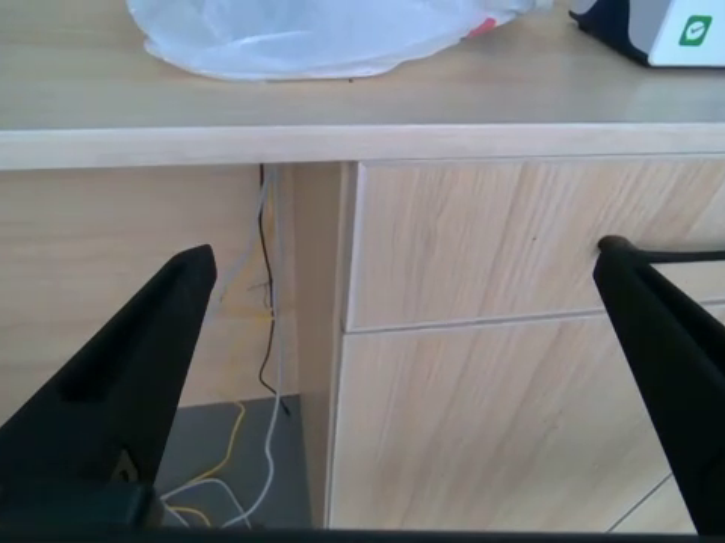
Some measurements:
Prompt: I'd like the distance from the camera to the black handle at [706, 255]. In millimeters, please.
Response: About 330 millimeters.

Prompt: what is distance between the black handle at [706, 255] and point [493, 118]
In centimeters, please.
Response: About 19 centimeters.

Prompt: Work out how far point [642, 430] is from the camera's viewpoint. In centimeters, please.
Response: About 54 centimeters.

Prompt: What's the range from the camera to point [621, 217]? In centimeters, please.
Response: About 32 centimeters.

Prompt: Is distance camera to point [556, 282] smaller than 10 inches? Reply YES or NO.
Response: NO.

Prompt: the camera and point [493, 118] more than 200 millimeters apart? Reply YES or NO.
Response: YES.

